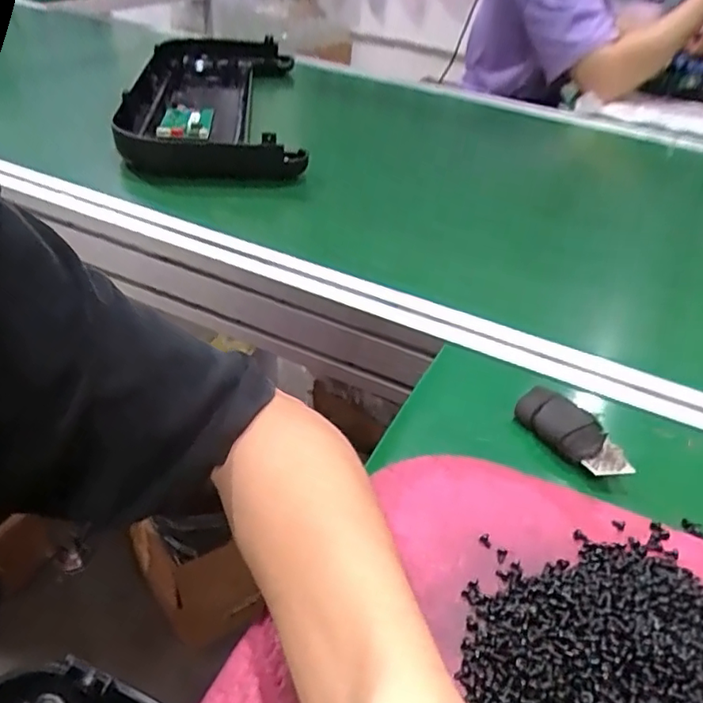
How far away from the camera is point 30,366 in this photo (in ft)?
0.797

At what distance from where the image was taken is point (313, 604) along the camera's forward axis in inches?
7.46

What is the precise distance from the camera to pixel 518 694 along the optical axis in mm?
230

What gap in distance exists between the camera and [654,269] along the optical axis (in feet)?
3.346

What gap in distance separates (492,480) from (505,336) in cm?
15.0

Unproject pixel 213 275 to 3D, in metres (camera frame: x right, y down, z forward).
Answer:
(-0.122, -0.067, 0.518)

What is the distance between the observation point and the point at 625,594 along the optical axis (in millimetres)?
259

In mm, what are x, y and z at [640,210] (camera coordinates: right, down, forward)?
(439, -215, 886)

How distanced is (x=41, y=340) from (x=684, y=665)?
0.289m

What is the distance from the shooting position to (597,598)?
0.257m

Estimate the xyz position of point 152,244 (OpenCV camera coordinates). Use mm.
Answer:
(-182, -98, 535)

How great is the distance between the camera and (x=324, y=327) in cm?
49.5

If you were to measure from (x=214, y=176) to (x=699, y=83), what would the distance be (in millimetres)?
790

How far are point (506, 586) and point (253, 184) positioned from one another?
492mm

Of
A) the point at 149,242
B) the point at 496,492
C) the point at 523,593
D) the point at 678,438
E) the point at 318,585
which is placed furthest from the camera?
the point at 149,242

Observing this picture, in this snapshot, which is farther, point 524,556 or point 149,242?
point 149,242

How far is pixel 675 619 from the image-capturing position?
0.807ft

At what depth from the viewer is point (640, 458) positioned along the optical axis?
0.343 m

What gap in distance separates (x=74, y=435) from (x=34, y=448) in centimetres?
1.8

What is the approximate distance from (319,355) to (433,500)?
232mm

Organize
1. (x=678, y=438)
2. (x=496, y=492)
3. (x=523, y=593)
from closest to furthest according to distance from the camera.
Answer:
(x=523, y=593) < (x=496, y=492) < (x=678, y=438)

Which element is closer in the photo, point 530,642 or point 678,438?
point 530,642

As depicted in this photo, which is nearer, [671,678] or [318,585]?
[318,585]
